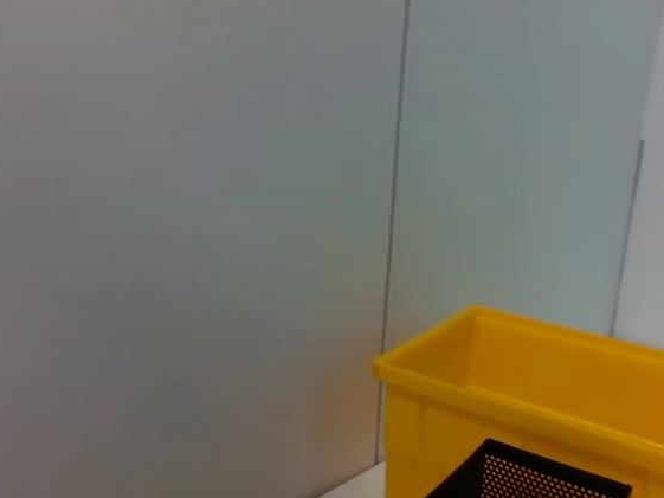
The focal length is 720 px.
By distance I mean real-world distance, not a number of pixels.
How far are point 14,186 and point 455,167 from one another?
1.039 feet

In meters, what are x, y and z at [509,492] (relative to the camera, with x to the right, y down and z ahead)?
(0.090, 0.124, 0.369)

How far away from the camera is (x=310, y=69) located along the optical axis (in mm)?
415

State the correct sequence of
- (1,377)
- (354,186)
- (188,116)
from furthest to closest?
1. (354,186)
2. (188,116)
3. (1,377)

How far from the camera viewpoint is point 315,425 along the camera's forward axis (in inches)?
18.91

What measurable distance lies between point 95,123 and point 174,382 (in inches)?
5.59

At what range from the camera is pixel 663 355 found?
0.471 meters

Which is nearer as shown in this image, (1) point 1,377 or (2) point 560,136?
(1) point 1,377

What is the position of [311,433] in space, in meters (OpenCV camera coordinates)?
(-0.013, 0.123, 0.479)

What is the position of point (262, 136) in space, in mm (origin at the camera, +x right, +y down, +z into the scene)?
(-39, -63, 402)

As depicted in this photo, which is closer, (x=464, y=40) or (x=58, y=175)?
(x=58, y=175)

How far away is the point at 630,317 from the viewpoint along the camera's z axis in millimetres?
827

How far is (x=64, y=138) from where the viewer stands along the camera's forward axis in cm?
32.8

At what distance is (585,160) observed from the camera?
0.687 m

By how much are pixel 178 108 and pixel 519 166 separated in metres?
0.331

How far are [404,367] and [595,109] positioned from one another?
371 mm

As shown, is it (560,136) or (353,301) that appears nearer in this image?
(353,301)

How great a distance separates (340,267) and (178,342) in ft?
0.410

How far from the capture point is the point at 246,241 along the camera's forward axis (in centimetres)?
40.4

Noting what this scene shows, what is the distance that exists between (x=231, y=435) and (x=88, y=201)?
0.170 m

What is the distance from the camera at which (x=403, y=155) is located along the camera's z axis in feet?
1.590

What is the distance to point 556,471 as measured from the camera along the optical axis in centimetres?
35.4

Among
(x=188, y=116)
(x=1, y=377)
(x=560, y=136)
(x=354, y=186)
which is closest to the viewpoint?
(x=1, y=377)
